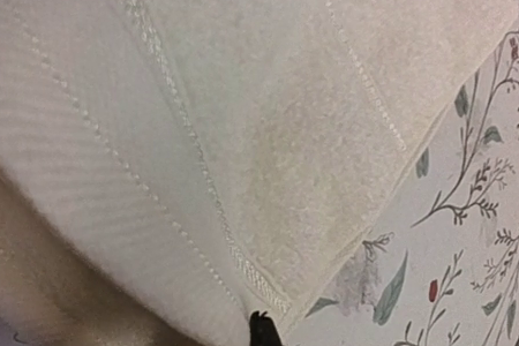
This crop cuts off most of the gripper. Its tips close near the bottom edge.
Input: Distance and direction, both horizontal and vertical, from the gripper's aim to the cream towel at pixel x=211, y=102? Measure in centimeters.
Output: You'd go 0.8 cm to the left and 5.4 cm up.
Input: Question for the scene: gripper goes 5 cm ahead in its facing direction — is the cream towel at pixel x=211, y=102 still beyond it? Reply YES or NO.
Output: NO
